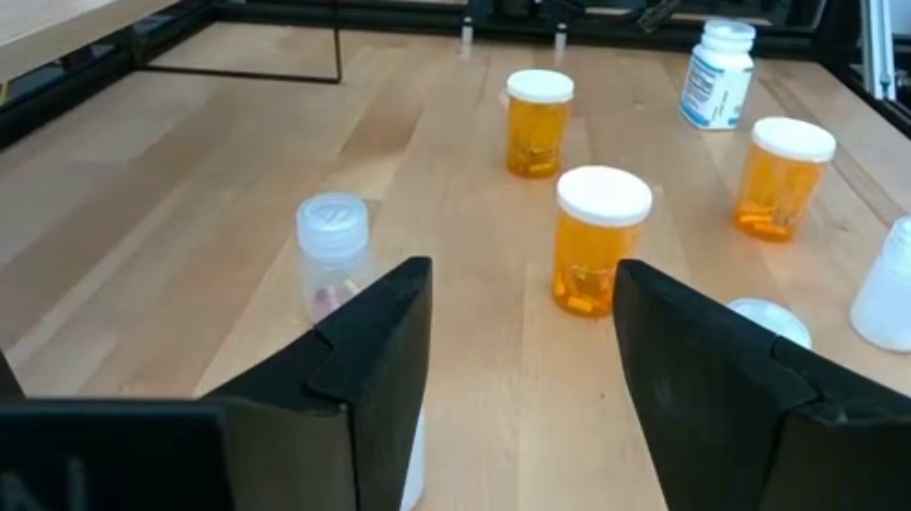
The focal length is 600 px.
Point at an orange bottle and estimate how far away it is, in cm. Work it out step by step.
Pixel: (792, 144)
Edge pixels: (768, 239), (798, 119)
Span in the image = sqrt((798 - 768)^2 + (239 - 119)^2) = 124 px
Physical span ≈ 7.6 cm
Distance from the camera = focal length * physical span / span in the image = 600 * 7.6 / 124 = 36.8 cm
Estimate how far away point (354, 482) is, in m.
0.062
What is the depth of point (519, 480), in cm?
22.9
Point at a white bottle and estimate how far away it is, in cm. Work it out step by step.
Pixel: (718, 67)
Edge pixels: (706, 127), (733, 20)
Span in the image = sqrt((733 - 706)^2 + (127 - 20)^2) = 110 px
Physical span ≈ 9.0 cm
Distance from the camera = focal length * physical span / span in the image = 600 * 9.0 / 110 = 49.1 cm
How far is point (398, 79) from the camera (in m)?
0.585
